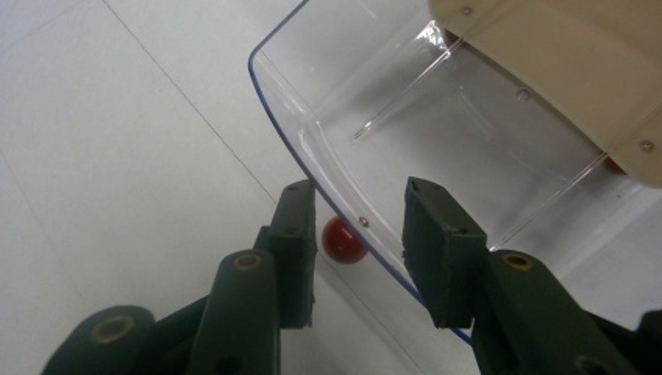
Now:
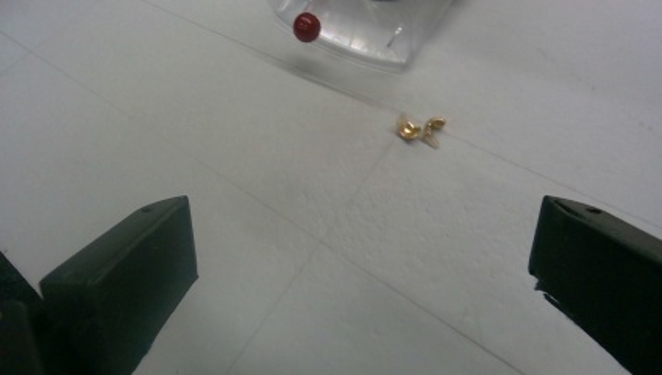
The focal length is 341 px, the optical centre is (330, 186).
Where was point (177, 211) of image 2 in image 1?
on the gripper
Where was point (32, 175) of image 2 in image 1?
out of view
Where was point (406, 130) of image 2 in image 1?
out of view
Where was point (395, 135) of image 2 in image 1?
out of view
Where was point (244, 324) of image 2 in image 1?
out of view
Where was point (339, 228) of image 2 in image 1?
out of view
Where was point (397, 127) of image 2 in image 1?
out of view
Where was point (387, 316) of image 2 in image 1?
out of view
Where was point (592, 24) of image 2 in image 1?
out of view
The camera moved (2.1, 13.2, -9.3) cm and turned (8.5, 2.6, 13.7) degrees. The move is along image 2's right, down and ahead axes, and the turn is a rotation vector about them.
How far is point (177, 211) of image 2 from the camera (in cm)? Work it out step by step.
Match in image 1: it moves with the camera, so can't triangulate
Depth ≈ 7.9 cm
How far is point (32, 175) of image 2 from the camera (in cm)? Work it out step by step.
Match in image 1: out of view, so can't triangulate
Depth ≈ 22.3 cm
